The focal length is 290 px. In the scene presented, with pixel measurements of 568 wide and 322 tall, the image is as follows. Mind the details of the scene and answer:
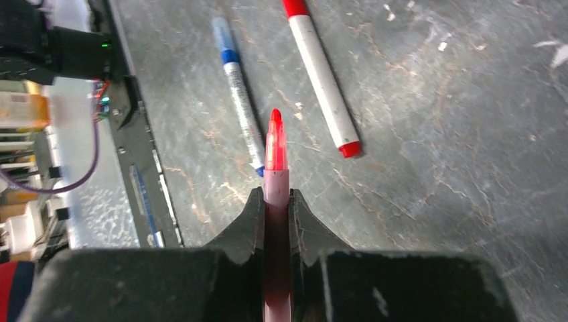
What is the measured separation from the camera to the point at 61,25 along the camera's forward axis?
0.56m

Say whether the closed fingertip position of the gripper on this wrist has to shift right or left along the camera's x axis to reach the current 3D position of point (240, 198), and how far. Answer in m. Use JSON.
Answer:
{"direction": "left", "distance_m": 0.035}

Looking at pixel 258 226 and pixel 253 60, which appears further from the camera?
pixel 253 60

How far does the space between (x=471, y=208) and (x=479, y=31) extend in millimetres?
79

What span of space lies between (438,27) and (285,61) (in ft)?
0.32

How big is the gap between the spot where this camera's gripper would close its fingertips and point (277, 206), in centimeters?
3.6

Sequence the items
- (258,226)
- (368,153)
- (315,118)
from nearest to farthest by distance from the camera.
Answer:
1. (258,226)
2. (368,153)
3. (315,118)

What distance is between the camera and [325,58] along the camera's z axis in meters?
0.17

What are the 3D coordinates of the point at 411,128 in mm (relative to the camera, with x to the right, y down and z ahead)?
(66, -17, 147)

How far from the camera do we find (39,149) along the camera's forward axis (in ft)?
7.05

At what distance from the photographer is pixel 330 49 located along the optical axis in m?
0.17

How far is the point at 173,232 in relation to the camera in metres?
0.34

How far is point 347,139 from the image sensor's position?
0.16 meters

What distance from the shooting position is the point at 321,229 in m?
0.09

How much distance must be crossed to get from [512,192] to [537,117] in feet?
0.10

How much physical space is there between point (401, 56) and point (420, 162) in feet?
0.18

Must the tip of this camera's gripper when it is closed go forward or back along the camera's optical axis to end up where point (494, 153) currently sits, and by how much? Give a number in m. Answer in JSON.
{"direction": "back", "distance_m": 0.025}

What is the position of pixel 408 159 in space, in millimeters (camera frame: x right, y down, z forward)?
(65, -1, 150)

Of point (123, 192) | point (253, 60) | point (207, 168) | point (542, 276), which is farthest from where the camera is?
point (123, 192)

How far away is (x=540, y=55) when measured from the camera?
112 millimetres

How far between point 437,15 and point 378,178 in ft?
0.28

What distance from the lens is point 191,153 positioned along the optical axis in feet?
0.97

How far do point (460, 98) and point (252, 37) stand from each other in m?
0.15

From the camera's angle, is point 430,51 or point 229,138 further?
point 229,138

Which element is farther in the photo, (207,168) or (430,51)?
(207,168)

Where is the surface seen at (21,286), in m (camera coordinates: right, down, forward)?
(-0.753, 0.360, 0.831)

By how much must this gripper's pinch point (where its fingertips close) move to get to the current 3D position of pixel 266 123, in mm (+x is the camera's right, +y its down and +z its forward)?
(-10, -46, 67)
